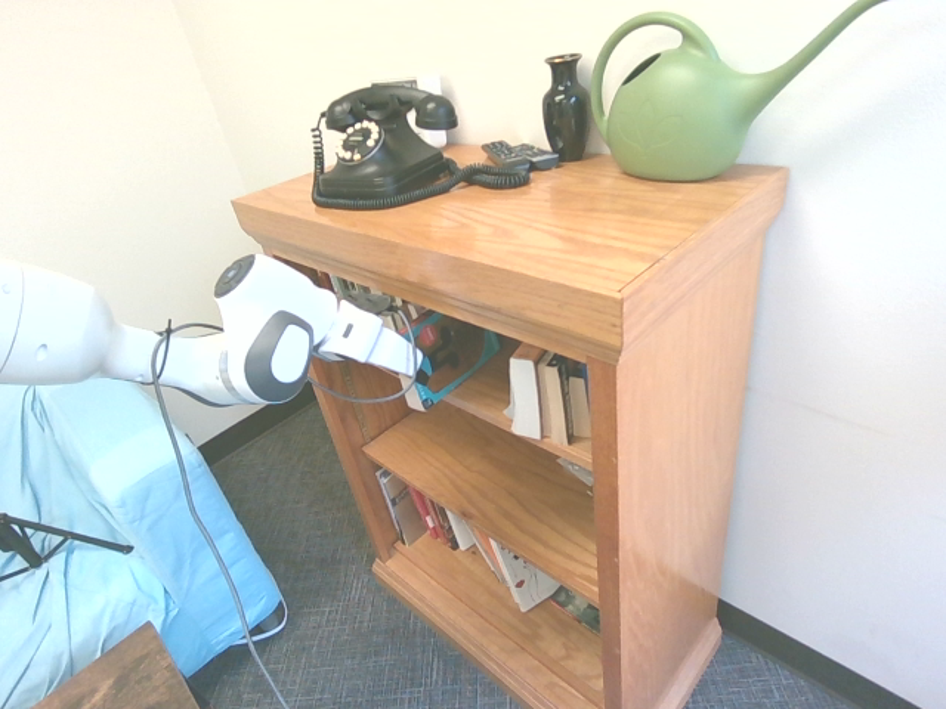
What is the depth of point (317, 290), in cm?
73.6
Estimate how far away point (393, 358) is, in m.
0.759
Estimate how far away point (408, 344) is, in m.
0.770
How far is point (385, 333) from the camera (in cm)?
75.7
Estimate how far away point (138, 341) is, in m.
0.659
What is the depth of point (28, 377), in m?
0.502
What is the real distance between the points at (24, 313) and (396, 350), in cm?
39.3
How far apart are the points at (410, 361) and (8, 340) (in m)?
0.423
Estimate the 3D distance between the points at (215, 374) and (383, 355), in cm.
20.4
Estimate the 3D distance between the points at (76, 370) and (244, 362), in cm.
16.5
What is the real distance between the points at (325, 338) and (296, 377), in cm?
8.0
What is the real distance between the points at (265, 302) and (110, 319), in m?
0.162
